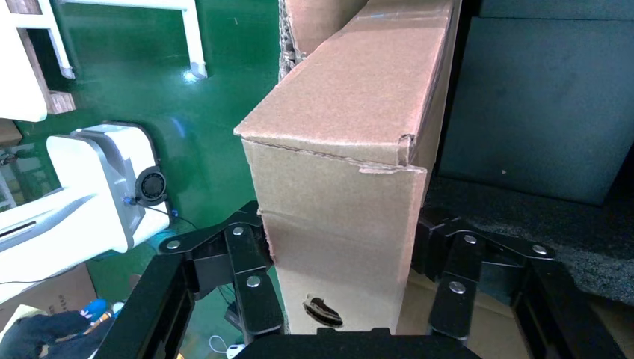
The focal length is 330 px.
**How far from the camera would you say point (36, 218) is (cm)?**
132.9 cm.

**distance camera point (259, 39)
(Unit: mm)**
1081 mm.

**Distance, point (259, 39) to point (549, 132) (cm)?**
97.1 cm.

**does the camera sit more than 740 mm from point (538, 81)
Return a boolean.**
False

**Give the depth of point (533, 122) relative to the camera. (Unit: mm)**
325 mm.

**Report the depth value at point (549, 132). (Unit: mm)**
323 mm.

